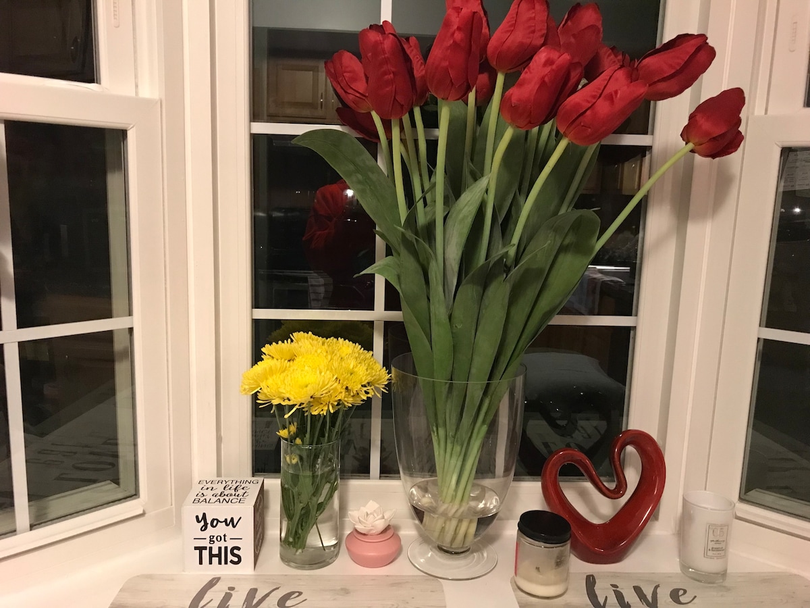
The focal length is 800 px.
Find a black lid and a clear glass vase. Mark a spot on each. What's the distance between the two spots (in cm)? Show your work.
Black lid: at (544, 527), depth: about 96.3 cm
Clear glass vase: at (454, 463), depth: about 95.5 cm
Offset in the image plane: about 13.3 cm
Depth offset = 96.3 - 95.5 = 0.8 cm
Straight-line distance = sqrt(offset in the image plane^2 + depth offset^2) = sqrt(13.3^2 + 0.8^2) = 13.3 cm
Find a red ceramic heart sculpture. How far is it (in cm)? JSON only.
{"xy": [627, 516], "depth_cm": 104.8}
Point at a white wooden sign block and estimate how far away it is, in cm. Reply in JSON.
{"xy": [223, 525], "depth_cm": 97.0}
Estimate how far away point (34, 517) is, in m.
0.968
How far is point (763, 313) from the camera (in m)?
1.047
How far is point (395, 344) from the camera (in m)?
1.105
